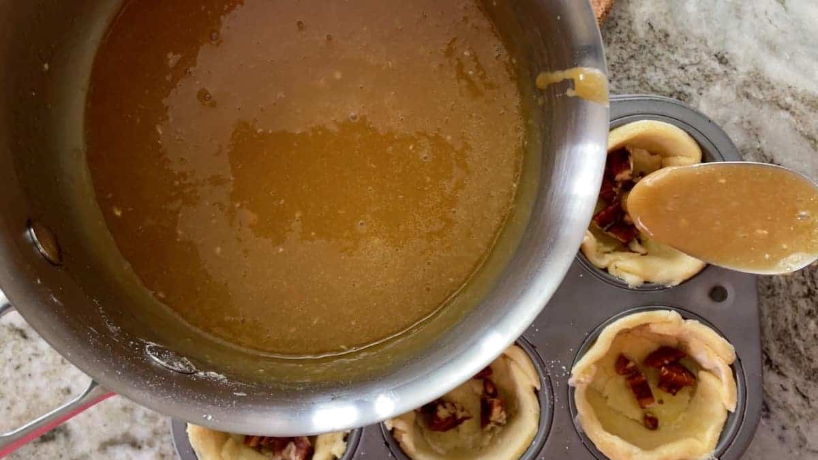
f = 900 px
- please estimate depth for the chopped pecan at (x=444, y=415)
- 36.5 cm
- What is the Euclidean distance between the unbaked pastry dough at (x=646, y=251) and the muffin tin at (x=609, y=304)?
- 2.8 cm
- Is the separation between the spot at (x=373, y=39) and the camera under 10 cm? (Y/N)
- N
